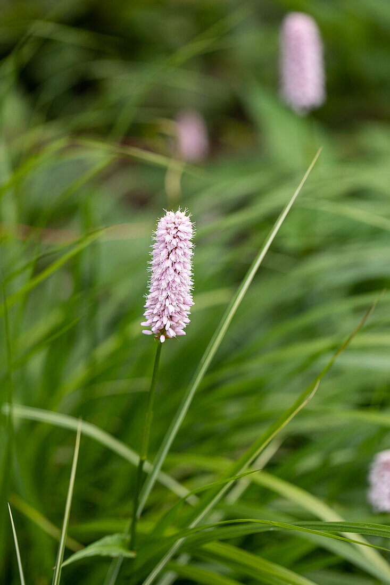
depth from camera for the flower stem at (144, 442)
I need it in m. 0.352 metres
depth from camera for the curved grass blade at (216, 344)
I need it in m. 0.392 metres
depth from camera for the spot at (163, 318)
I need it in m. 0.328 metres
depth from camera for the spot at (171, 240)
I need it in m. 0.324 metres
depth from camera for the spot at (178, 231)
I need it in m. 0.327 metres
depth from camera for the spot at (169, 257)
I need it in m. 0.326 metres
